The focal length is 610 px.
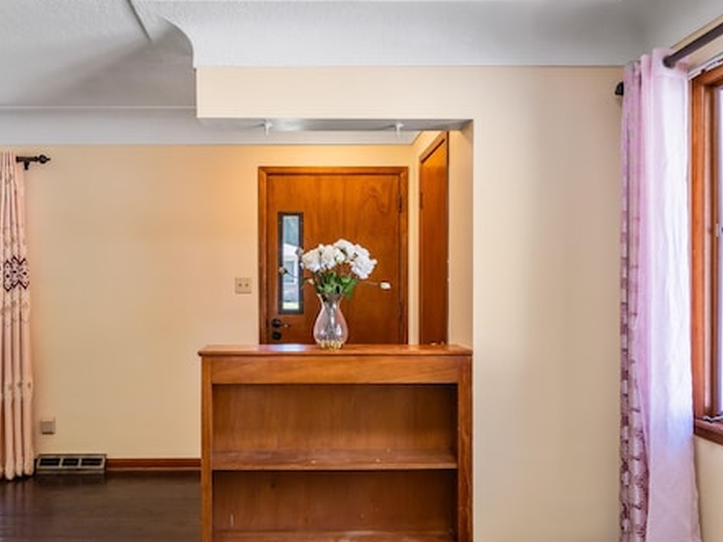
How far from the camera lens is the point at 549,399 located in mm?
2819

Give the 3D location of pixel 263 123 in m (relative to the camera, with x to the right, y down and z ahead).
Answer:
(-0.46, -0.69, 2.83)

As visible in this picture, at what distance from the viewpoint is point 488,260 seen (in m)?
2.81

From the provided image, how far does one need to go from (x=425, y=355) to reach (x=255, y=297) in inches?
67.0

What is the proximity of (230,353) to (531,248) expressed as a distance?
142 cm

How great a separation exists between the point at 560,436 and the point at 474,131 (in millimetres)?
1425

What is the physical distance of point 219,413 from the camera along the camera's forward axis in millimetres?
2828

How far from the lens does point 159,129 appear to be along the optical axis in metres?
4.08

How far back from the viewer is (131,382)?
13.3ft

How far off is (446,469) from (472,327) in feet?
2.17

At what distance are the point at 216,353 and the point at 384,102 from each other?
136 centimetres

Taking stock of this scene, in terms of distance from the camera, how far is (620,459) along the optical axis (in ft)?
9.01

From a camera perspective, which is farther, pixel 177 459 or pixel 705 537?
pixel 177 459

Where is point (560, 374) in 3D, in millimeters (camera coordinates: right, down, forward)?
(884, 466, 2824)

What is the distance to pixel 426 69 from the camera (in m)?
2.83

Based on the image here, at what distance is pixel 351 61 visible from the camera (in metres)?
2.78

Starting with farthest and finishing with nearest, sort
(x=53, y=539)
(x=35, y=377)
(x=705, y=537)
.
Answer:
(x=35, y=377) → (x=53, y=539) → (x=705, y=537)

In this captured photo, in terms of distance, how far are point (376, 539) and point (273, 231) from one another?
2.14m

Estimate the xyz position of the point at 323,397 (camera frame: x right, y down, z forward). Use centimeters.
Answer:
(-18, 60, 288)

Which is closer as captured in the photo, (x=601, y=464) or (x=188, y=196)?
(x=601, y=464)

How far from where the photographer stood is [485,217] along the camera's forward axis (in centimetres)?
281

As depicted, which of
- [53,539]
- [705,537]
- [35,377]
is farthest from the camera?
[35,377]

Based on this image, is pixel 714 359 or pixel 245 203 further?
pixel 245 203
